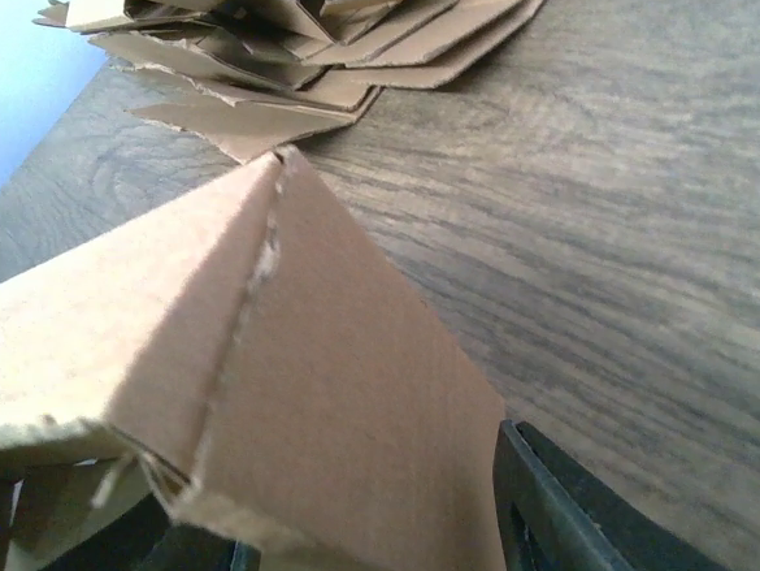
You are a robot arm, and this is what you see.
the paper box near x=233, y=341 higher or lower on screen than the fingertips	higher
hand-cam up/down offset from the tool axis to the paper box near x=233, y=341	1.6 inches up
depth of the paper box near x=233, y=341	2.2 inches
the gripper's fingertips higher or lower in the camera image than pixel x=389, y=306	lower
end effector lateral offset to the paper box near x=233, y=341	0.7 inches to the left
